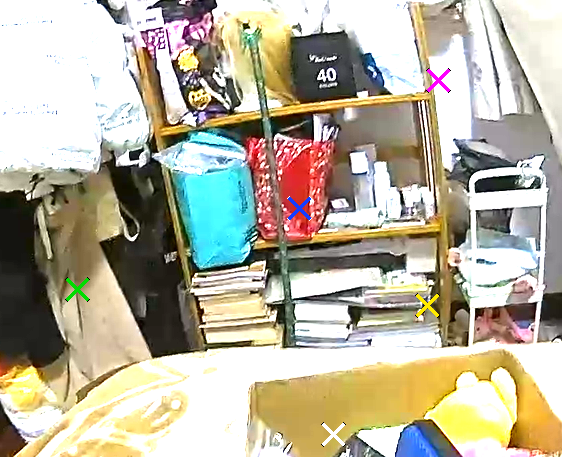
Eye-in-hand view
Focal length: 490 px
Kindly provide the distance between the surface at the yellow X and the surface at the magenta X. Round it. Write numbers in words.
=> sixty-four centimetres
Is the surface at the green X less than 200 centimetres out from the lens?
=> yes
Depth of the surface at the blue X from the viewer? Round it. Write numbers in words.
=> one hundred twenty-one centimetres
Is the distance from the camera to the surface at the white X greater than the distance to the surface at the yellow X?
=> no
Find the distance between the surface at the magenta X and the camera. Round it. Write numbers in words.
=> one hundred thirty-six centimetres
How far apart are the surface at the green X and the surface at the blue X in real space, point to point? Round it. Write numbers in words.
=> sixty centimetres
